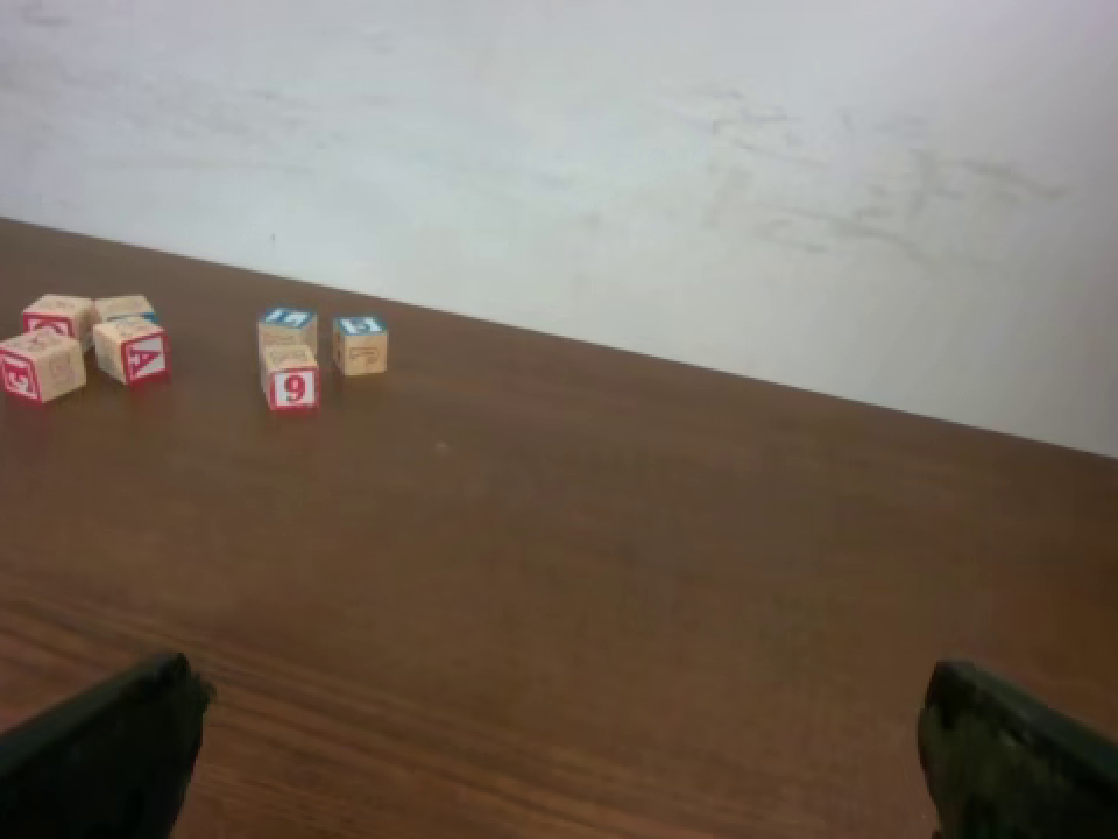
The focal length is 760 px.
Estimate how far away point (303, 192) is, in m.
0.620
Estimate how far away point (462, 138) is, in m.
0.578
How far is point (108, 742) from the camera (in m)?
0.076
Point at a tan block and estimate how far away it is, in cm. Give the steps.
Position in the image: (38, 360)
Opposite edges: (31, 334), (51, 398)
Size in the image = √((51 - 31)² + (398 - 334)²) = 67 px
Real size ≈ 3.8 cm
Depth = focal length × real size / size in the image = 760 × 3.8 / 67 = 43.1 cm
